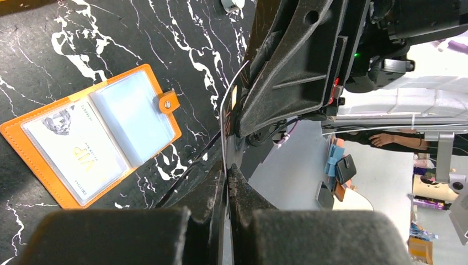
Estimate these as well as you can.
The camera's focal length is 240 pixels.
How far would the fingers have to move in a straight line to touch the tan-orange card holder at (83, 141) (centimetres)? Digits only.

16.5

